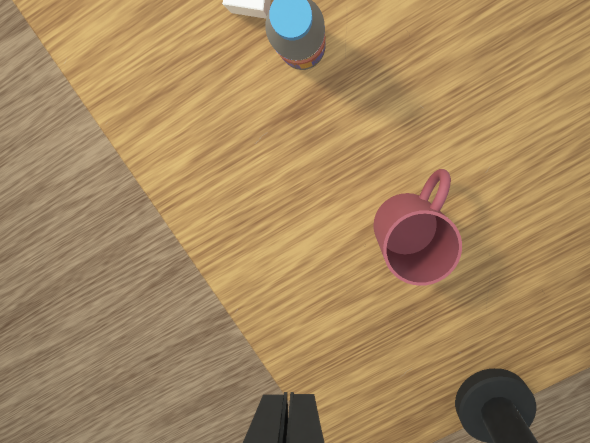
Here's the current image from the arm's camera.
Which way, and how far, should the hand shift sideways to be centered on the mug located at (419, 236)?
[1] left: 125 millimeters
[2] right: 125 millimeters
=> 2
Tell me whether the jaws would still fall short of the bottle located at (295, 29) once pushed 110 millimeters along their axis.
[1] No
[2] Yes
=> 2
What direction, left or right, puts the gripper in line with the spot at pixel (374, 397)?
[1] right
[2] left
=> 1
If the gripper moves 100 millimeters in the direction it points, is it still short of the mug located at (419, 236), or not?
[1] Yes
[2] No
=> 1
